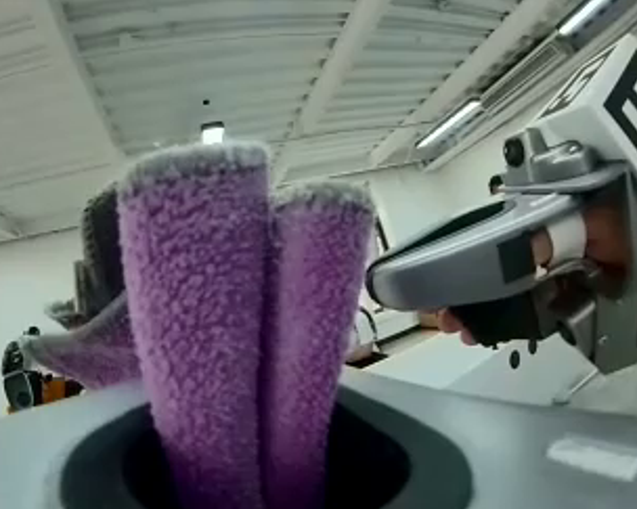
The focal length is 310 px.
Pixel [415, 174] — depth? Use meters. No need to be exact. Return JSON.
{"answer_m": 5.3}
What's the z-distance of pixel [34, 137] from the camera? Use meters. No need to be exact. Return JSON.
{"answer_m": 1.9}
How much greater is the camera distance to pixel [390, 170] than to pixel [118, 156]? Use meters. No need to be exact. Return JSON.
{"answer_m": 2.8}
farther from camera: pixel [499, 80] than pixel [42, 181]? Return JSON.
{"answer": true}
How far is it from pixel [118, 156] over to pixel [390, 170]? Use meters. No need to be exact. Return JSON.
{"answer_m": 4.1}
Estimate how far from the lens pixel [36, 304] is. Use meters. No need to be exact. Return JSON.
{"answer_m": 3.2}
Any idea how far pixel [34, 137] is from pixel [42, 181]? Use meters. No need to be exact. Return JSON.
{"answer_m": 0.9}
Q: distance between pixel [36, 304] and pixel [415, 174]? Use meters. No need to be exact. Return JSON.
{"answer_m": 6.1}
